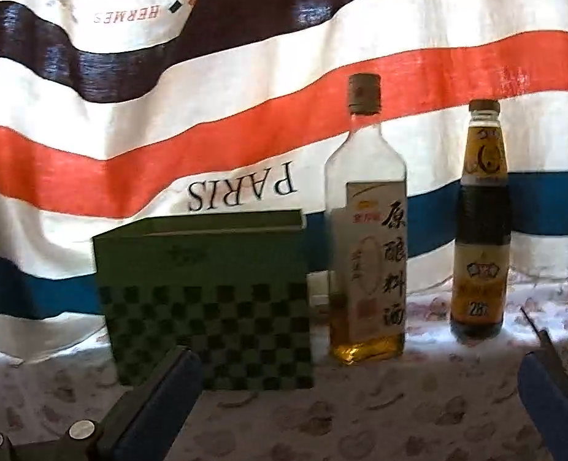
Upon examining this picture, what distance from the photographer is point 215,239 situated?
271 mm

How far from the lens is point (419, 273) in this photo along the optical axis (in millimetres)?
376

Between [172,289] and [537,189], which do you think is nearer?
[172,289]

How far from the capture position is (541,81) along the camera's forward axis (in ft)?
0.902

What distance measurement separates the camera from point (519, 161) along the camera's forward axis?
31.5 cm

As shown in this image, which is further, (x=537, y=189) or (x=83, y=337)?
(x=83, y=337)

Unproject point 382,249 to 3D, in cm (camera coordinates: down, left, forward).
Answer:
(1.6, -8.3, 31.1)

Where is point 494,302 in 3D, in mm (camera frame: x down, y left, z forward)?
(73, -209, 332)

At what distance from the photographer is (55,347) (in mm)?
348

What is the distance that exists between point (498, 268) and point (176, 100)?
34.9cm

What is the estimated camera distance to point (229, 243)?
271 mm

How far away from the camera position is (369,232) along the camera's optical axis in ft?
1.005

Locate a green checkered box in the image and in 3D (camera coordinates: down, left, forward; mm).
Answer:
(209, 304), at (55, 57, 279)

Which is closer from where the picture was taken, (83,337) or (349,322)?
(349,322)

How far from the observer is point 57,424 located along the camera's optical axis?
328mm

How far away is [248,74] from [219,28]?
55mm

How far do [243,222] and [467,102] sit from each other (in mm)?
261

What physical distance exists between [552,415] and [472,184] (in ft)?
0.996
